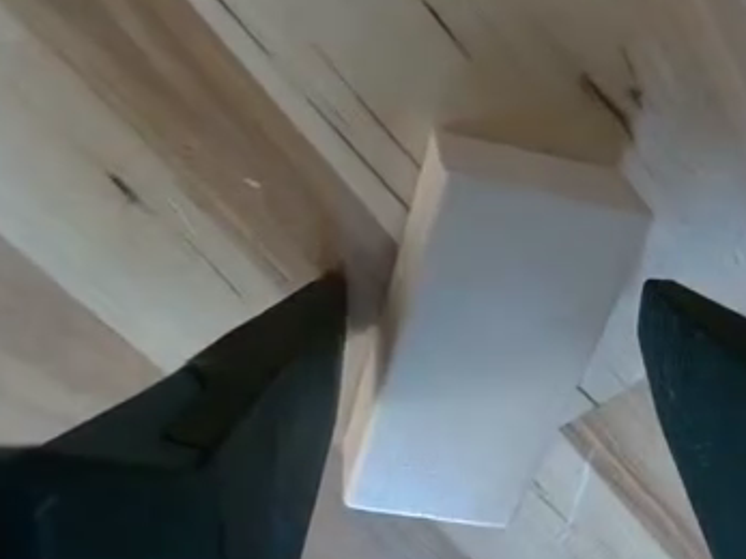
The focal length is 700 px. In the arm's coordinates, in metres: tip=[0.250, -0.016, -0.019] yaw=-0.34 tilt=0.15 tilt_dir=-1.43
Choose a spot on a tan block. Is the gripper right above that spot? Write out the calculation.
Tan block: at (499, 327)
Where the gripper would land: (505, 314)
Offset right in the image ≈ -0.003 m
Offset up in the image ≈ 0.008 m
Image right, in the arm's axes = (cos(yaw), sin(yaw)) = (cos(-0.34), sin(-0.34)) = (0.943, -0.333)
Image up, in the arm's axes = (-sin(yaw), cos(yaw)) = (0.333, 0.943)
Move = offset right · image right + offset up · image up = -0.003 · (0.943, -0.333) + 0.008 · (0.333, 0.943) = (0.000, 0.009) m
Goal = tip + move = (0.250, -0.016) + (0.000, 0.009) = (0.250, -0.007) m
Distance to move = √(0.000² + 0.009²) = 0.009 m
Lined up (within 0.02 m)? 0.009 < 0.02, so yes
